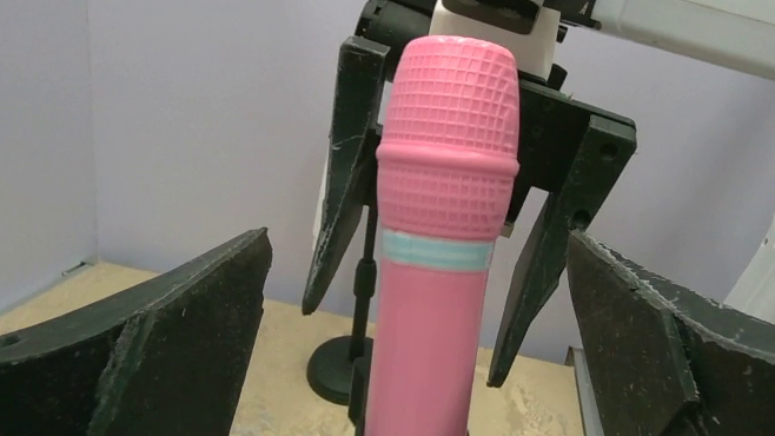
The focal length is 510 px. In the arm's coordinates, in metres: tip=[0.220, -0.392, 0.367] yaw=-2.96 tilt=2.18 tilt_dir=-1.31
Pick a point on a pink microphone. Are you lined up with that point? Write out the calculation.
Pink microphone: pixel (444, 217)
Going straight down, the gripper lands at: (417, 245)
Error right in the image: about 0.006 m
Error up in the image: about 0.000 m
Image right, in the arm's axes = (cos(yaw), sin(yaw)) = (cos(-2.96), sin(-2.96)) = (-0.984, -0.181)
Image up, in the arm's axes = (-sin(yaw), cos(yaw)) = (0.181, -0.984)
Move = error right * image right + error up * image up = 0.006 * (-0.984, -0.181) + 0.000 * (0.181, -0.984) = (-0.006, -0.001) m
Target = tip + move = (0.220, -0.392) + (-0.006, -0.001) = (0.214, -0.393) m
Length of the move = sqrt((-0.006)^2 + (-0.001)^2) = 0.006 m
Lined up (within 0.02 m)? 0.006 < 0.02, so yes
